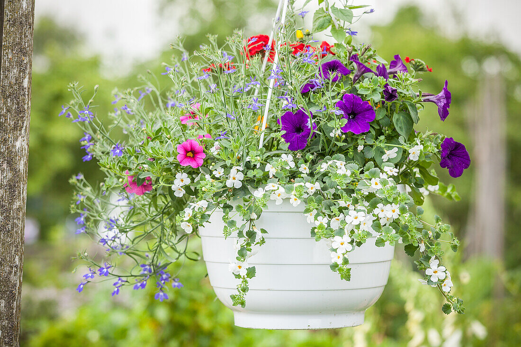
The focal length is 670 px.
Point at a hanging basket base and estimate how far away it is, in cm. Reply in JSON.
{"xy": [298, 320], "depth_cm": 96.6}
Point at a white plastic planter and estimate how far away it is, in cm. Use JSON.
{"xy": [295, 274], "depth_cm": 94.7}
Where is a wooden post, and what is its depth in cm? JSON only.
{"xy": [488, 170], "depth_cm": 385.4}
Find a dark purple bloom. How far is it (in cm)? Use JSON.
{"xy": [296, 129], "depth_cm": 94.7}
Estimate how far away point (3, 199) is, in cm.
90.4
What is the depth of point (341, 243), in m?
0.886
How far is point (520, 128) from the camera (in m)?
4.841
